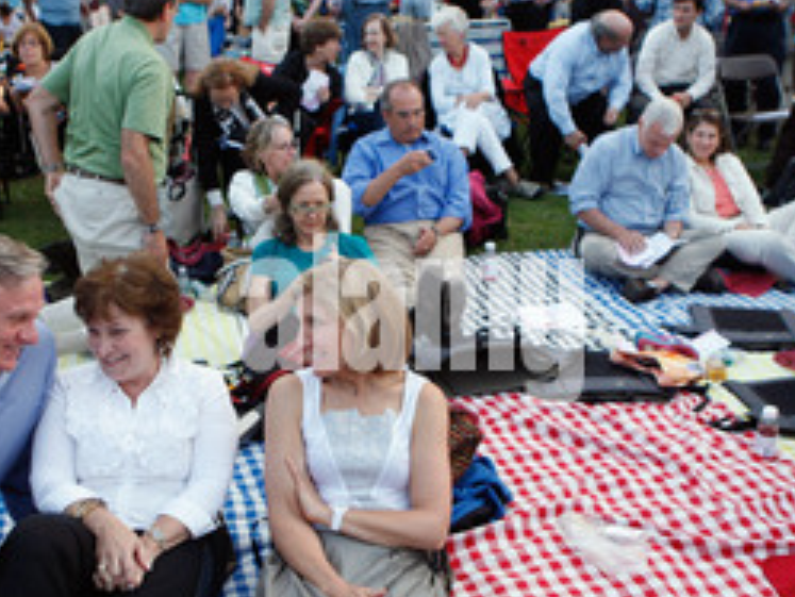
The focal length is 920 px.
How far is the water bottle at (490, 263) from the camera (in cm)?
601.2
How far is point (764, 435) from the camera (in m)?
3.789
